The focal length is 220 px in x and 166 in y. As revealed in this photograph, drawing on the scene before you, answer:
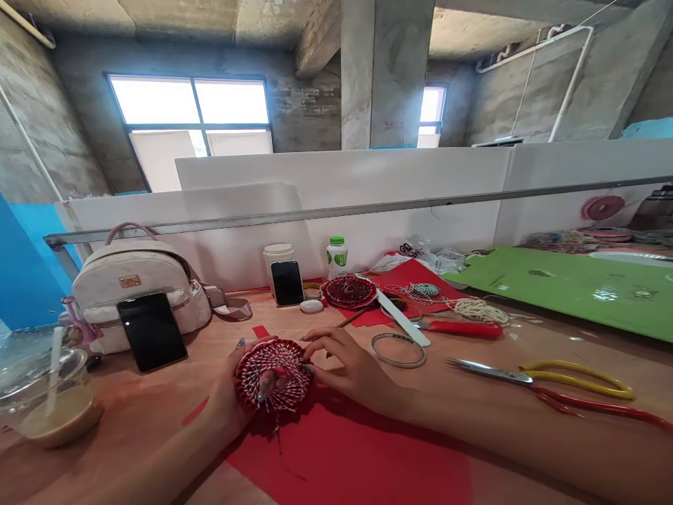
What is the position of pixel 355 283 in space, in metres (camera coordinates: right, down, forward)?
(0.044, 0.104, 0.591)

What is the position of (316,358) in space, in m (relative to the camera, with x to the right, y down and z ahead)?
(-0.037, 0.245, 0.390)

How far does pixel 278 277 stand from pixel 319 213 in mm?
251

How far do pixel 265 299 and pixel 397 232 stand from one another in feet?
1.750

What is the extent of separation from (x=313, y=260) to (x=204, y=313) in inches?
15.16

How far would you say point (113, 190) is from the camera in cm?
266.5

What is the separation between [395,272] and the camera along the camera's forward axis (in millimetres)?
725

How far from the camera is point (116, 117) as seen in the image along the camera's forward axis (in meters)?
2.086

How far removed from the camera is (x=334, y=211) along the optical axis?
0.601 metres

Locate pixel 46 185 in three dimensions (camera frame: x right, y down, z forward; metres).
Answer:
(-2.360, -0.740, 1.308)

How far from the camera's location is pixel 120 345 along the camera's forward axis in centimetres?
31.6

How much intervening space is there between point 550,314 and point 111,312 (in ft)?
2.873

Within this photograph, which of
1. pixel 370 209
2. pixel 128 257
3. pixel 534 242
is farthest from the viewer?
pixel 534 242

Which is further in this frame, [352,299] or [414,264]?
[414,264]

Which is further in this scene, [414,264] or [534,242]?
[534,242]

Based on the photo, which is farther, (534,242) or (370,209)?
(534,242)

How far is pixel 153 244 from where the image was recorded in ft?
1.307

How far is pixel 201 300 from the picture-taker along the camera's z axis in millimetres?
449

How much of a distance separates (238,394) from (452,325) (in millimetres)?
431

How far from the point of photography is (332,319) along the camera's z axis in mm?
514

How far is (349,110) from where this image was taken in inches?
85.56

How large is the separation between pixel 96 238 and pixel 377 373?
669 mm

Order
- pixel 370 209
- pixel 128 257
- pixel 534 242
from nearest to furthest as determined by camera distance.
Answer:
pixel 128 257
pixel 370 209
pixel 534 242
